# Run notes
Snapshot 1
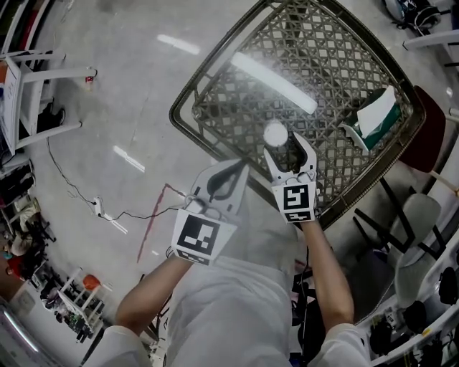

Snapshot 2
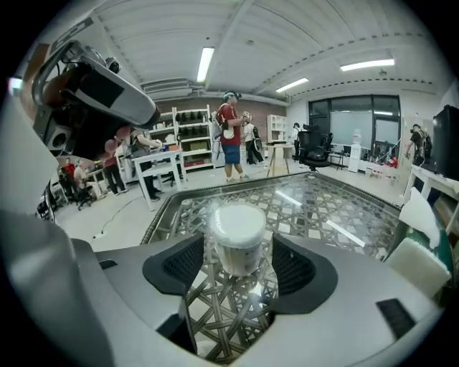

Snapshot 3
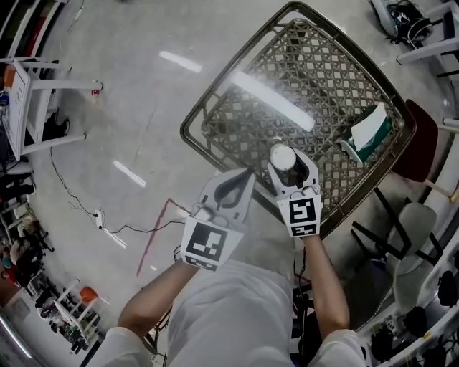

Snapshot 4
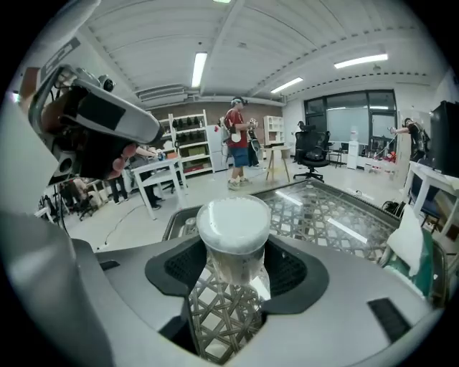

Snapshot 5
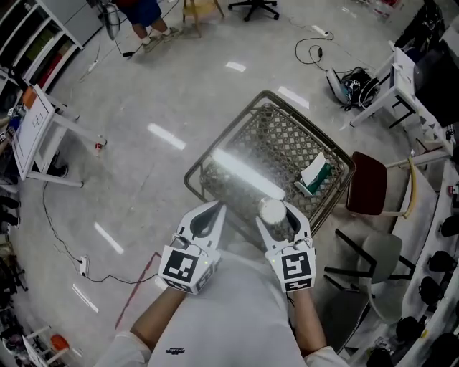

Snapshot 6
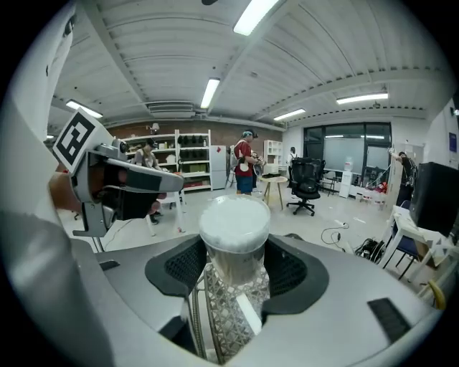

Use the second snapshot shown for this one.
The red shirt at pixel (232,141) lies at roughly 5.3 ft from the camera.
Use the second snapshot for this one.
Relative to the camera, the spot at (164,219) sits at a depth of 0.7 ft.
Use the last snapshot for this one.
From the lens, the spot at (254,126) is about 14.3 ft away.
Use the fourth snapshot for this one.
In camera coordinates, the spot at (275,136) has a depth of 15.2 ft.
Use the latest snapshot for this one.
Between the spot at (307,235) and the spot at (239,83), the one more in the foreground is the spot at (307,235).
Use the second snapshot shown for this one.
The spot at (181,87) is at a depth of 7.7 ft.
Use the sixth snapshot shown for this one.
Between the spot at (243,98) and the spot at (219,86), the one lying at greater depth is the spot at (243,98).
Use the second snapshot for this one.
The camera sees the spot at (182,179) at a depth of 8.8 ft.
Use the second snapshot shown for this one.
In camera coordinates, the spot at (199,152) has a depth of 10.6 ft.
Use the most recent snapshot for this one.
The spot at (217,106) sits 10.2 ft from the camera.
